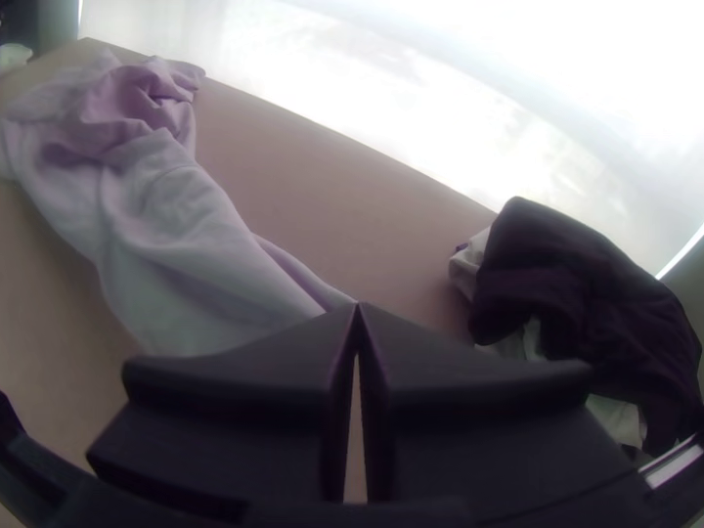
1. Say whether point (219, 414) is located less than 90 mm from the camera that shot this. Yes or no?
yes
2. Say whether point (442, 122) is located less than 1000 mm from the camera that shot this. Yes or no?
yes
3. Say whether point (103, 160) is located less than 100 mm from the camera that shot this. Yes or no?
no
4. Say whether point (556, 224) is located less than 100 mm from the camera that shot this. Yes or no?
no
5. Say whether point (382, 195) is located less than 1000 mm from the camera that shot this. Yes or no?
yes
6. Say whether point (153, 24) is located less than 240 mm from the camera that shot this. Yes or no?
no
